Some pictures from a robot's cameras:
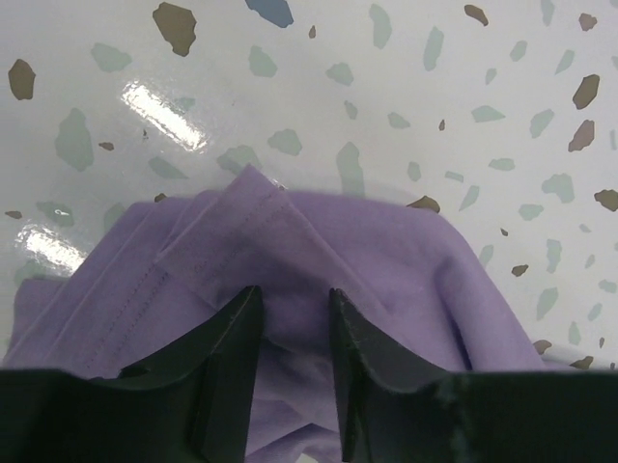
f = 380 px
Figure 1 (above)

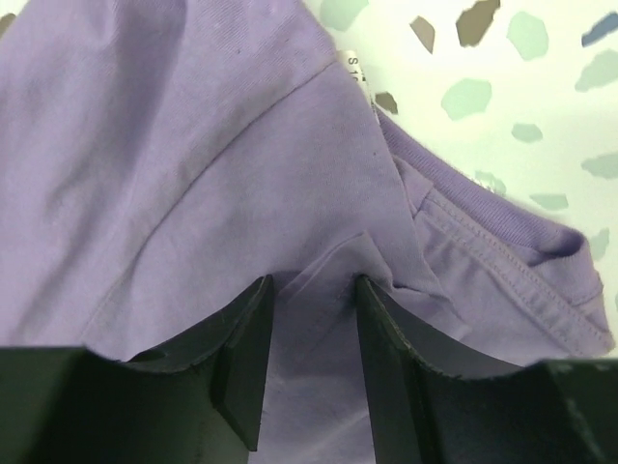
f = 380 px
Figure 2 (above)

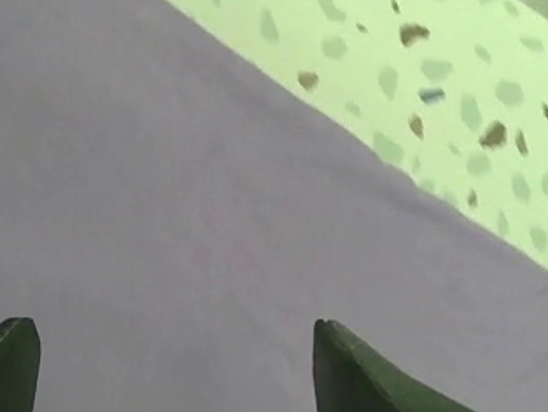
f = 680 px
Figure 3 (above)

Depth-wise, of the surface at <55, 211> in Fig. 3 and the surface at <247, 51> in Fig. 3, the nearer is the surface at <55, 211> in Fig. 3.
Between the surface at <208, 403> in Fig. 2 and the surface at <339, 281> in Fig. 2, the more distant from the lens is the surface at <339, 281> in Fig. 2.
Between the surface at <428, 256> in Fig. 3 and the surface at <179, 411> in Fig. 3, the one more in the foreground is the surface at <179, 411> in Fig. 3.
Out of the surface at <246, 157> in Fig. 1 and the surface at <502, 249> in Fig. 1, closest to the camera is the surface at <246, 157> in Fig. 1.
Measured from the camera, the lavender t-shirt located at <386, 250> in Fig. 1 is 16.9 cm away.
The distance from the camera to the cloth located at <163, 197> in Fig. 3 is 30.1 cm.
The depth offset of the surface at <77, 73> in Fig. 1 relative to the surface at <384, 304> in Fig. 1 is -3.3 cm.
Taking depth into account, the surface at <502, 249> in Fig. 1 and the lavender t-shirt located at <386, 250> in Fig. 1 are 6.9 cm apart.
